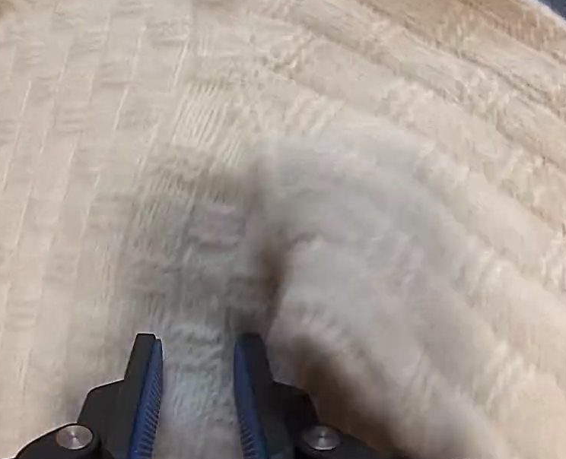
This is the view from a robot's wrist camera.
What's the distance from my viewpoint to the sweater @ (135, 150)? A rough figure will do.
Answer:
Around 0.14 m.
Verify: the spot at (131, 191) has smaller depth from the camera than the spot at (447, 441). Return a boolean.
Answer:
False
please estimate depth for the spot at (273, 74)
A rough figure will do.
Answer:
Around 0.14 m.
